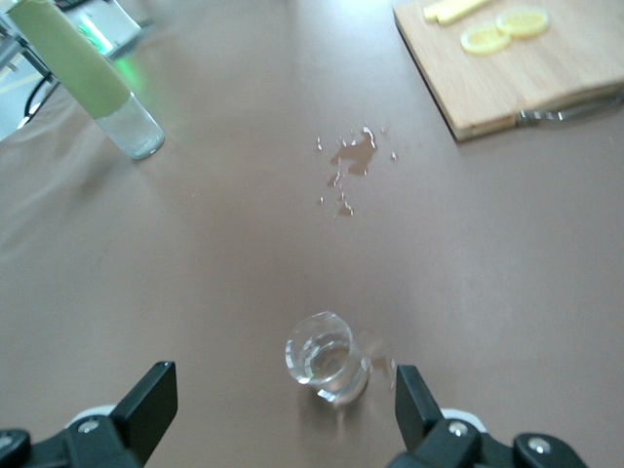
Okay, point column 176, row 126 versus point column 63, row 246: which one's closer to the camera?
Answer:
Of point column 176, row 126 and point column 63, row 246, the one in front from the camera's view is point column 63, row 246.
Okay, point column 267, row 51 versus point column 227, row 316: which one's closer to the camera?
Answer:
Of point column 267, row 51 and point column 227, row 316, the one in front from the camera's view is point column 227, row 316.
Okay, point column 29, row 291 versus point column 542, row 318: which one's closer to the camera?
Answer:
Of point column 29, row 291 and point column 542, row 318, the one in front from the camera's view is point column 542, row 318.
Estimate how far from the lens point column 73, row 427 is. In inches, please.
Answer:
Point column 73, row 427 has a depth from the camera of 4.0 inches.
In the actual world, point column 227, row 316 is how far from point column 542, row 318 in inches?
Answer:
The real-world distance between point column 227, row 316 and point column 542, row 318 is approximately 10.6 inches.
Give the 3D distance separating point column 267, row 51 and point column 63, row 246. In inches, please.
Answer:
distance from point column 267, row 51 to point column 63, row 246 is roughly 18.6 inches
